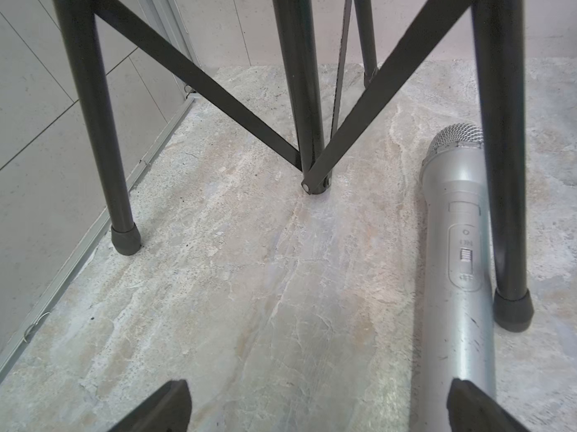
Q: Which half of the photo, left or right, would you crop off to keep the microphone?
A: Left
Q: In which direction, left or right, would the microphone travel across the frame if it were brought toward the middle?
A: Left
